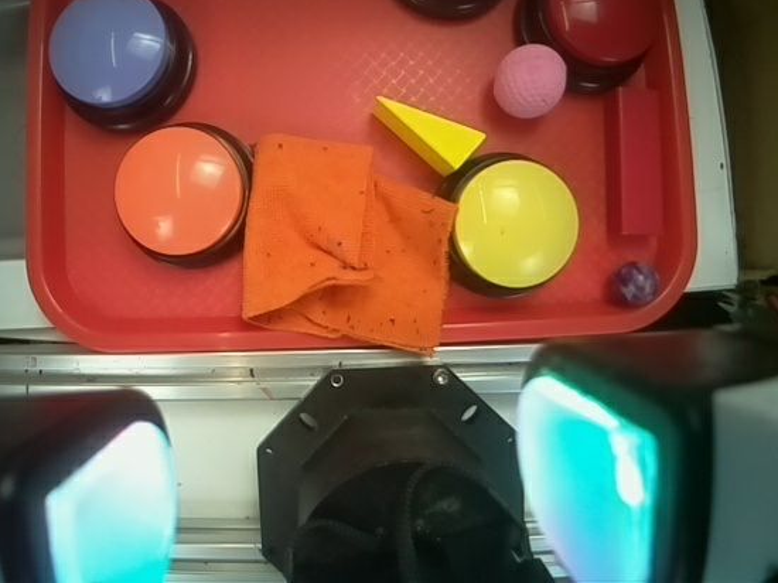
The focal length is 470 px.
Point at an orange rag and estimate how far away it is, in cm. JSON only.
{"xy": [347, 245], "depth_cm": 24.4}
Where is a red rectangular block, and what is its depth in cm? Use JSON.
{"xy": [641, 159], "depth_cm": 26.7}
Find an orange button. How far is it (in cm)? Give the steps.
Position in the image: (180, 191)
Edge pixels: (170, 262), (192, 124)
Size in pixels = sqrt((192 - 170)^2 + (262 - 124)^2) = 140 px
Physical size: about 7.3 cm
Distance from the camera = focal length * physical size / size in pixels = 470 * 7.3 / 140 = 24.5 cm
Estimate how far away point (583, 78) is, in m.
0.26
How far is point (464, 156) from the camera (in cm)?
24.6
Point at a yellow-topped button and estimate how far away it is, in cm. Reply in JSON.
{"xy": [517, 224], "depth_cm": 24.5}
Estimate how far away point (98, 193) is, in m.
0.27
